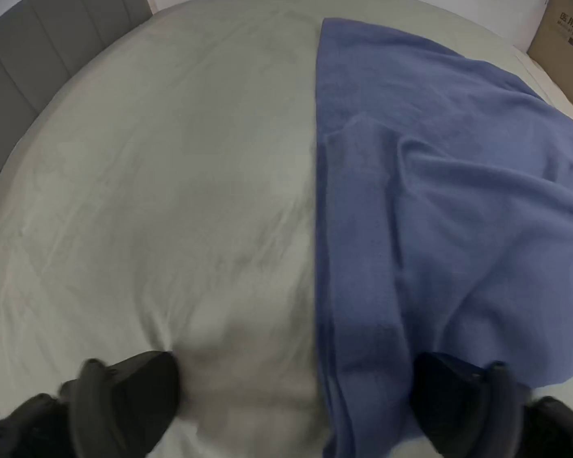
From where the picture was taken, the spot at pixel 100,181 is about 0.109 m away.
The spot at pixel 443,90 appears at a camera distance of 0.124 m.
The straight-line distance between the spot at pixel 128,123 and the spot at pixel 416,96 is 0.198 m.
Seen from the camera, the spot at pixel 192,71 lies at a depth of 0.153 m.
